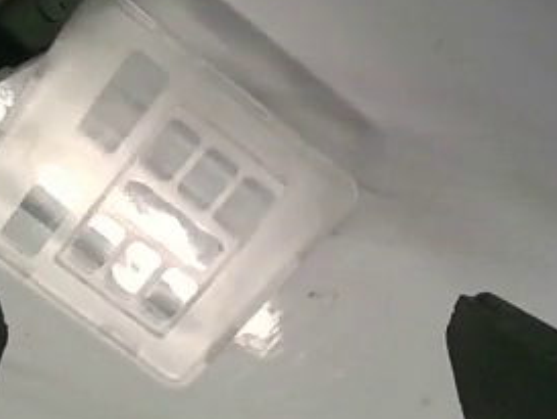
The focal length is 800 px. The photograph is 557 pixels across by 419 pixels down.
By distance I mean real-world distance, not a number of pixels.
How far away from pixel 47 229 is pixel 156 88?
0.178 ft

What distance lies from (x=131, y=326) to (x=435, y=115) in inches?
4.48

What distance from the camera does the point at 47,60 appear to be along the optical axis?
21.1 centimetres

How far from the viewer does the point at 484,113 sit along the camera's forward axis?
0.226 m

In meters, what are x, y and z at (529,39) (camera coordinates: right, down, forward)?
(0.067, -0.046, 0.218)

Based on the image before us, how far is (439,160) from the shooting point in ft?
0.759

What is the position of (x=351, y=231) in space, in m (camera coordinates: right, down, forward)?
(0.022, 0.007, 0.240)

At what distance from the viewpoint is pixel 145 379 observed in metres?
0.261

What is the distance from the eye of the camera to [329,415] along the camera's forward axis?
261mm

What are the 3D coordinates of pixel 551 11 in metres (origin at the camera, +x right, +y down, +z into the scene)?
(0.072, -0.053, 0.216)

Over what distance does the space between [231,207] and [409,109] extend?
59 mm

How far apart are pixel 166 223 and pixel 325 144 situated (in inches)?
2.09

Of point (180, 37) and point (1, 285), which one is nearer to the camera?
point (180, 37)

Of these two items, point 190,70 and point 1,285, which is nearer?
point 190,70

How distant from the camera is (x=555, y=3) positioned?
0.215 metres

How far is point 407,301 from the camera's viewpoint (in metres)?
0.247

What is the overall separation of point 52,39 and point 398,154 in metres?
0.101

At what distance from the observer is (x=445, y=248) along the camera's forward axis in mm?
240

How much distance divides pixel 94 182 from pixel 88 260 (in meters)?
0.027

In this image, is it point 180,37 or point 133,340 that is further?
point 133,340

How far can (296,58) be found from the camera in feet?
0.734
